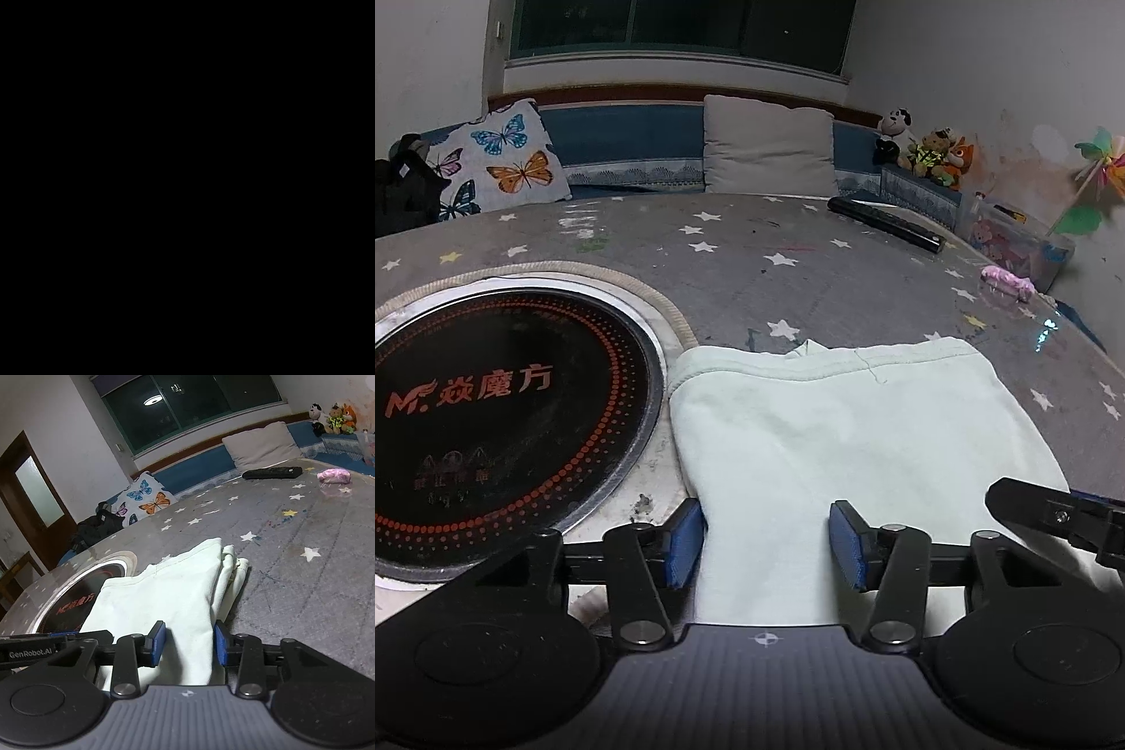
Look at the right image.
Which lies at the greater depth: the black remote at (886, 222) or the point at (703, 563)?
the black remote at (886, 222)

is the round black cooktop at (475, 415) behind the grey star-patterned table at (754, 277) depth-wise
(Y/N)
N

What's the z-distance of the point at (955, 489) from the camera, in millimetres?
approximately 158 mm

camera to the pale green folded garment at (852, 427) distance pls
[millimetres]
approximately 181 mm

